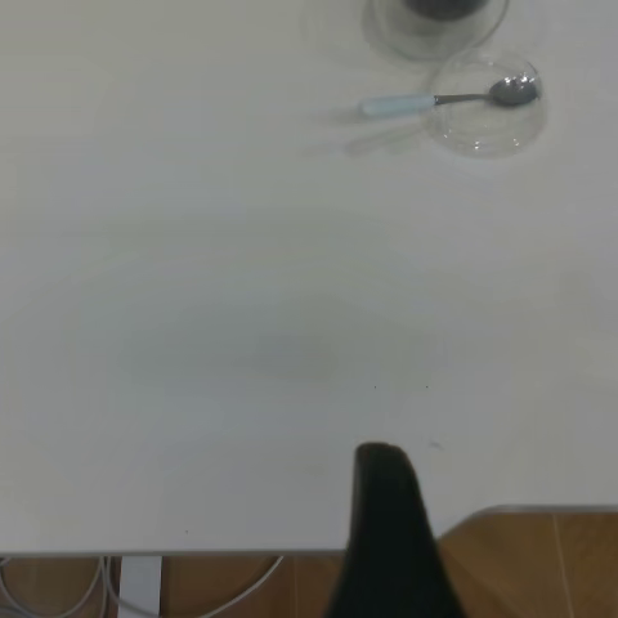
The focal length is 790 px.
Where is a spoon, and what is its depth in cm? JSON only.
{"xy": [516, 90], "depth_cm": 57.6}
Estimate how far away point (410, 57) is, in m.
0.593
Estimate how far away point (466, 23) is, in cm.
57.9
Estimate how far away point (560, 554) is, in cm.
110.1
